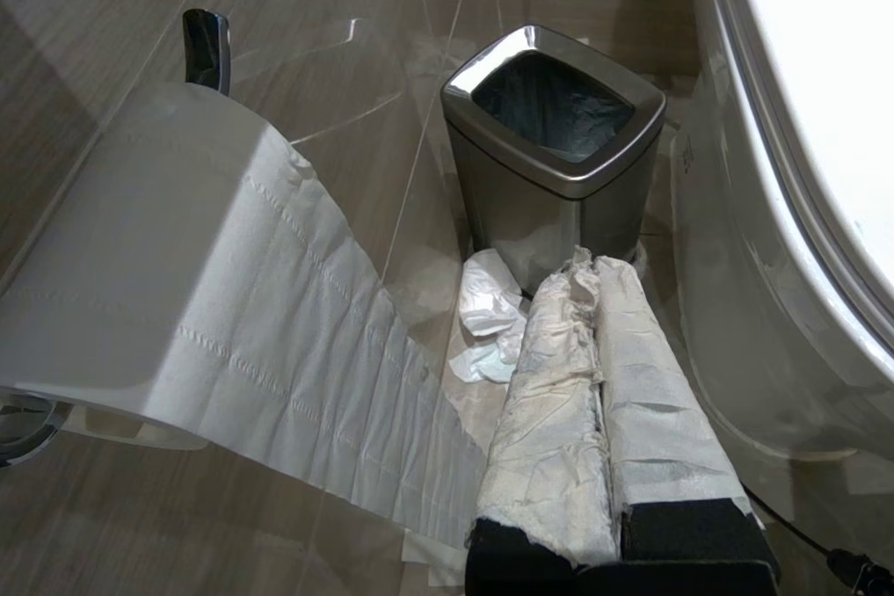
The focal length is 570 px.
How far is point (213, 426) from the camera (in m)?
0.168
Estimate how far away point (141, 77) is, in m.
0.242
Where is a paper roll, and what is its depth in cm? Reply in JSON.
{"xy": [196, 315], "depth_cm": 16.4}
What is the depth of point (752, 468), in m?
0.701
